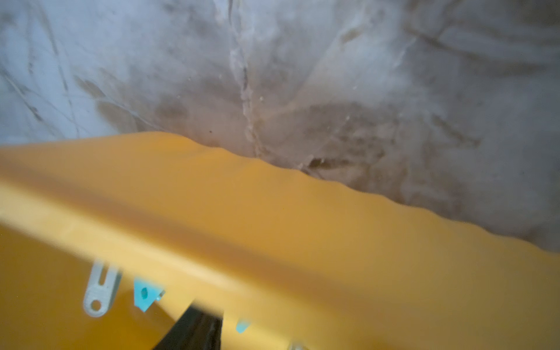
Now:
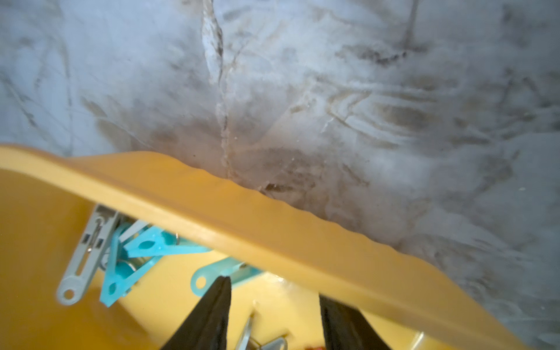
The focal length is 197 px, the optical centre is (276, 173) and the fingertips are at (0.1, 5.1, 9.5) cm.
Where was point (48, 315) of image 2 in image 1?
[83, 325]
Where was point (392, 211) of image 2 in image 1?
[522, 184]
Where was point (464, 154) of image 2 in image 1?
out of view
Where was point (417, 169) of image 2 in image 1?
out of view
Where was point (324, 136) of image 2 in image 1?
[400, 72]
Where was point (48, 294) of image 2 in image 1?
[76, 307]
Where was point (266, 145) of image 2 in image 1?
[306, 102]
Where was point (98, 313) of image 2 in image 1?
[137, 316]
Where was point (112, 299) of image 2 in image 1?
[147, 303]
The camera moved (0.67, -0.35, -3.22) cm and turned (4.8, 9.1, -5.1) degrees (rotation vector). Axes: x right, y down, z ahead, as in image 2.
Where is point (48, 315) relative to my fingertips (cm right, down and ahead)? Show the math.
In image 1: (83, 325)
Lens distortion: small
Corrected for the turn = (83, 325) rotated by (-4.8, -9.1, 5.1) degrees = (-31, 366)
Shift in x = -31 - 48 = -79 px
Pixels from centre = -31 - 276 = -307 px
Depth = (focal length · move right - pixels from centre · move ahead) / shift = (197 · 0.67 - (-307) · (-3.22)) / (-79) = (131.99 - 988.54) / (-79) = -856.55 / (-79) = 10.8 cm
Right of the camera ≈ -12.5 cm
Down from the camera ≈ 7.3 cm
Offset = (right, down, depth) - fingertips = (-12.5, 7.3, 10.8) - (0.1, 5.1, 9.5) = (-12.6, 2.2, 1.3) cm
Between the fingers? no
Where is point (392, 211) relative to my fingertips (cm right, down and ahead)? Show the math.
In image 1: (522, 184)
Lens distortion: small
Corrected for the turn = (522, 184) rotated by (-4.8, -9.1, 5.1) degrees = (455, 215)
Shift in x = 455 - 392 = 63 px
Pixels from centre = 455 - 276 = 179 px
Depth = (focal length · move right - pixels from centre · move ahead) / shift = (197 · 0.67 - 179 · (-3.22)) / 63 = (131.99 - (-576.38)) / 63 = 708.37 / 63 = 11.2 cm
Right of the camera ≈ 6.6 cm
Down from the camera ≈ 2.0 cm
Offset = (right, down, depth) - fingertips = (6.6, 2.0, 11.2) - (0.1, 5.1, 9.5) = (6.5, -3.1, 1.7) cm
Between the fingers? no
